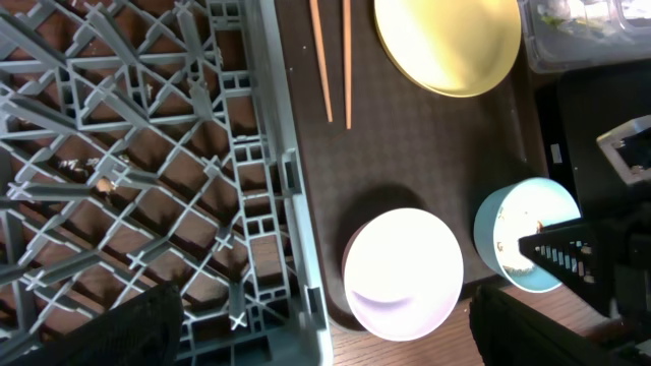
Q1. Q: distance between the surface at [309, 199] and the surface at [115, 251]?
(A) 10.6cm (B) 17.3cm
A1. (B) 17.3cm

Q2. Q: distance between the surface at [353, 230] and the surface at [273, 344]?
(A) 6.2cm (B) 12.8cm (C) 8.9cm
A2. (B) 12.8cm

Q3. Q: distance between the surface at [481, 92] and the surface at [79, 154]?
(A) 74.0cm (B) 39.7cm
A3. (B) 39.7cm

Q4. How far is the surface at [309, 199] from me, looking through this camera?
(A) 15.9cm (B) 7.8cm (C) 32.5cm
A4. (C) 32.5cm

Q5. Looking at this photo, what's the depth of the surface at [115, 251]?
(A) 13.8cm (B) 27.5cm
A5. (B) 27.5cm

